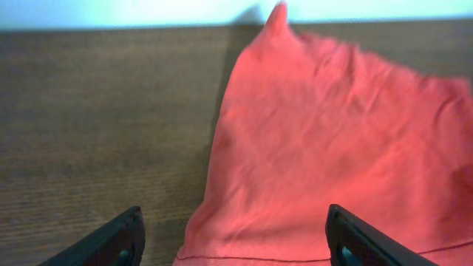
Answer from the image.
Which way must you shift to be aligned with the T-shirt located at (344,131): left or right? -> For the T-shirt located at (344,131), it's right.
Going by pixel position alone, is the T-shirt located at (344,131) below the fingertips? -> No.
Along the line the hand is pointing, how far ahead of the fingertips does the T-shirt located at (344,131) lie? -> The T-shirt located at (344,131) is 8.7cm ahead.
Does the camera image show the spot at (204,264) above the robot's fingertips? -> No.
